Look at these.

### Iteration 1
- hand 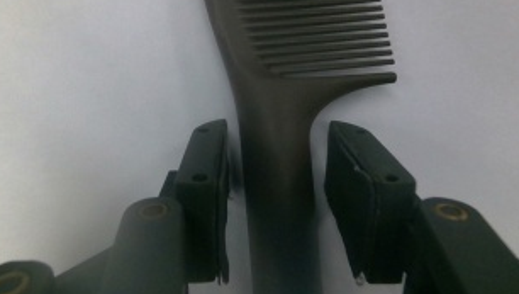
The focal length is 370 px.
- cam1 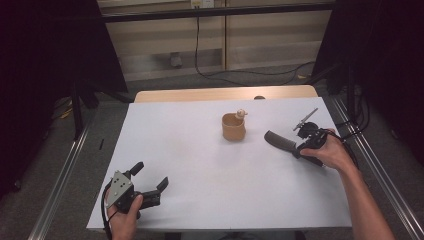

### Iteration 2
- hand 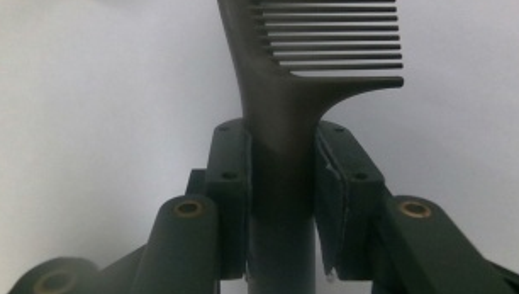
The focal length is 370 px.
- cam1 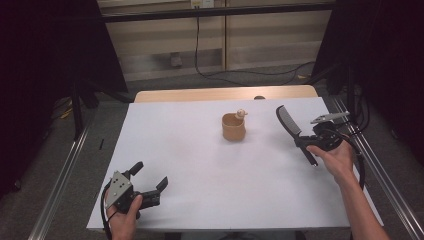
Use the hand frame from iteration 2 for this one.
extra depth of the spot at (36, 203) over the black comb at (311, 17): 8.5 cm.
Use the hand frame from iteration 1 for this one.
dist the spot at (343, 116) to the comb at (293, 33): 2.4 cm.
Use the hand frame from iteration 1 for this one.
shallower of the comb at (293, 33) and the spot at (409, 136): The comb at (293, 33).
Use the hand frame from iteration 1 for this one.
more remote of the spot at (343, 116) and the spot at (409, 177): The spot at (343, 116).
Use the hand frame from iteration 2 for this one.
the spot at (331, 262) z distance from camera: 8.0 cm.
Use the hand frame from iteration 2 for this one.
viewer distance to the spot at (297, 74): 7.7 cm.
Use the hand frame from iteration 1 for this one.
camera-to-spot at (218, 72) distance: 10.8 cm.
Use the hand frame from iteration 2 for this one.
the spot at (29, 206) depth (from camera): 16.2 cm.
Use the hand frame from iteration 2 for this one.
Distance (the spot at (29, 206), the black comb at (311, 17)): 15.2 cm.
